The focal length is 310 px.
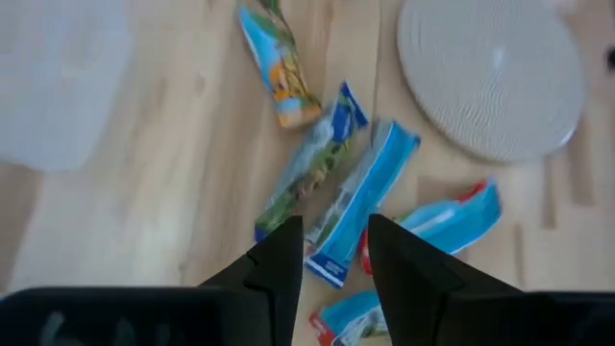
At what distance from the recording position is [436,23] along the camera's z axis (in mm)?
283

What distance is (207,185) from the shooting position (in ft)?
0.72

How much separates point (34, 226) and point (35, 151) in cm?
4.9

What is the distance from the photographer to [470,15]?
0.29 metres

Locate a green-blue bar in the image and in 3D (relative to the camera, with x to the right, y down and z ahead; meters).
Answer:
[309, 180], at (0.000, 0.003, 0.208)

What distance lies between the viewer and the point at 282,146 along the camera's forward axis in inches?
9.29

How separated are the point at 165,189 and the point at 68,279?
7.7 centimetres

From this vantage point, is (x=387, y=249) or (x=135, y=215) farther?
(x=135, y=215)

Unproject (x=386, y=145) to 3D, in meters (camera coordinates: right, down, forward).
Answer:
(0.058, -0.023, 0.234)

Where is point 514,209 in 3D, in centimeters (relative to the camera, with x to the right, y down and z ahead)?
(17.7, 2.8, 26.6)

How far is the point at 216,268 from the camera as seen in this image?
0.685 ft

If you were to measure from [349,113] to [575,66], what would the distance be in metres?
0.26

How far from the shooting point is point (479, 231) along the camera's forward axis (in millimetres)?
225

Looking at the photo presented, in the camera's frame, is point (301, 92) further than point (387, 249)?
Yes

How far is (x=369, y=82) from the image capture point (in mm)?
264

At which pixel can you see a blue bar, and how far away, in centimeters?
(363, 200), 21.9 centimeters

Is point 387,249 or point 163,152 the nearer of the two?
point 387,249

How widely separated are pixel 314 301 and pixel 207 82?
0.18 m

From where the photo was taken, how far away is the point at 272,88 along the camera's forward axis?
22.8 cm
